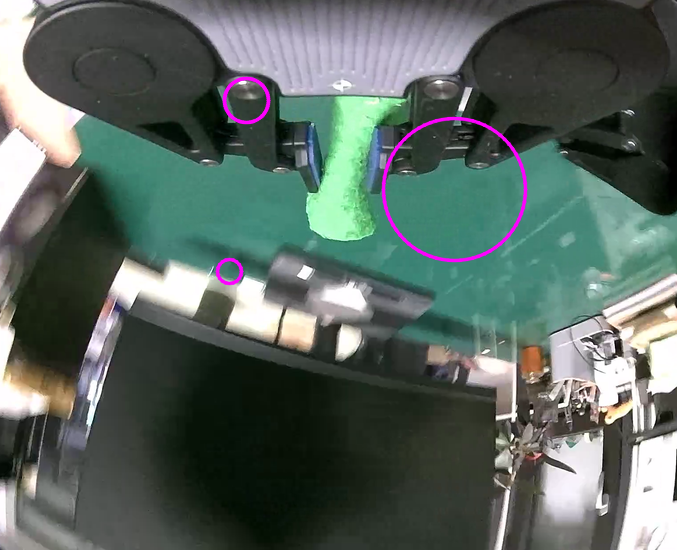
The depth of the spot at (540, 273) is 36.9 cm.
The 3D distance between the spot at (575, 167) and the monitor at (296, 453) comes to 41.7 cm.
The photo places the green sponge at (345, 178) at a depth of 13.1 cm.
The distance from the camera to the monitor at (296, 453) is 34.8 cm.
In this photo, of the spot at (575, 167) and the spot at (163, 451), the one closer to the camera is the spot at (575, 167).
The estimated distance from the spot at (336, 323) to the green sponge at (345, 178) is 42.6 cm.
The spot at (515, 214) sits 29.3 cm from the camera.
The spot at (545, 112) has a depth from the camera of 5.5 cm.
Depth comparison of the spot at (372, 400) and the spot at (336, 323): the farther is the spot at (336, 323).
